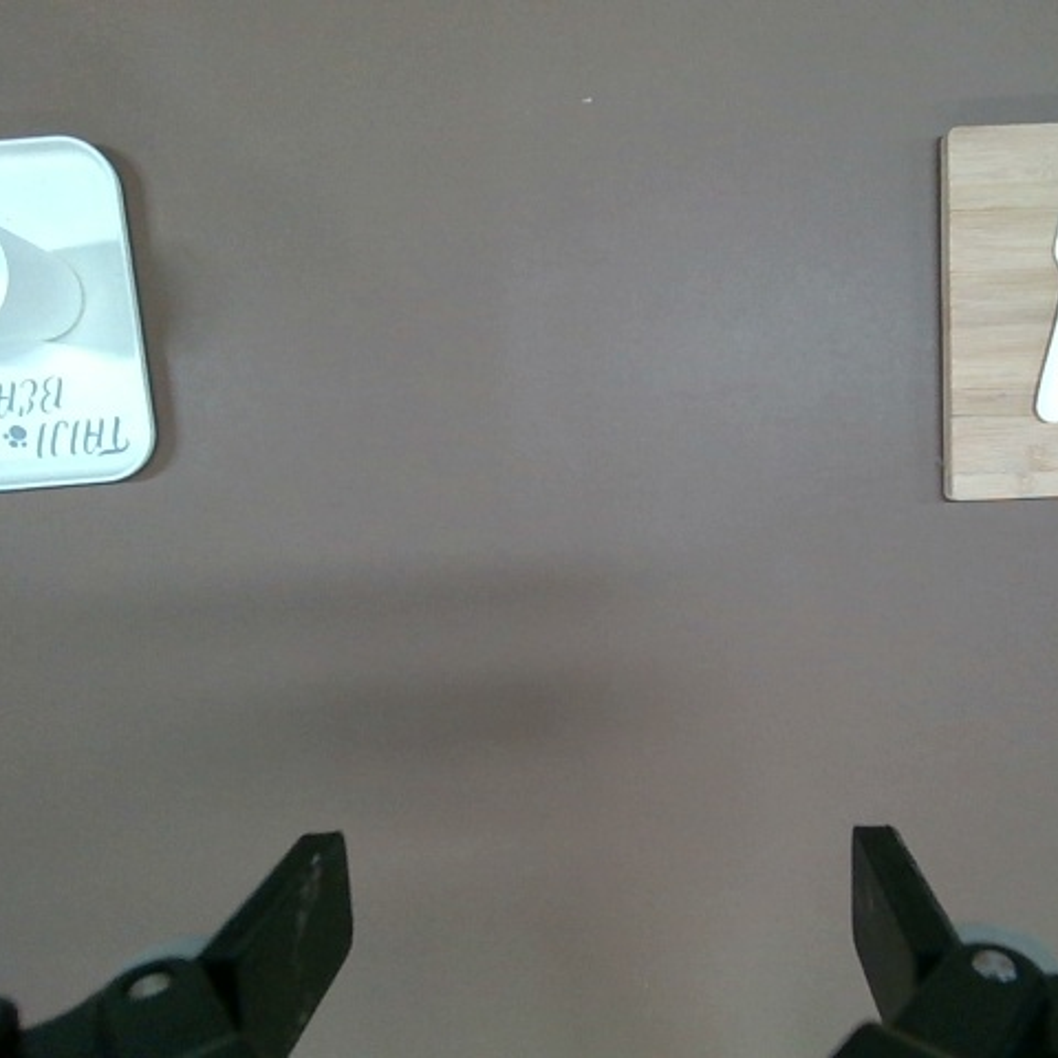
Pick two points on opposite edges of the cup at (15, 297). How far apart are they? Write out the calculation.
Real span ≈ 6.2 cm
Edges: (15, 234), (15, 340)
Span in pixels = 340 - 234 = 106 px
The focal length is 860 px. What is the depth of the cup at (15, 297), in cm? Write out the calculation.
Distance = focal length * real span / span in pixels = 860 * 6.2 / 106 = 50.3 cm
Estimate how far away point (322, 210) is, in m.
0.555
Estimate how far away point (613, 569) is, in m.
0.581
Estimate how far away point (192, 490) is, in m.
0.574
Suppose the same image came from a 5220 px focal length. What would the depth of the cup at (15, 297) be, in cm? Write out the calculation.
Distance = focal length * real span / span in pixels = 5220 * 6.2 / 106 = 305.3 cm
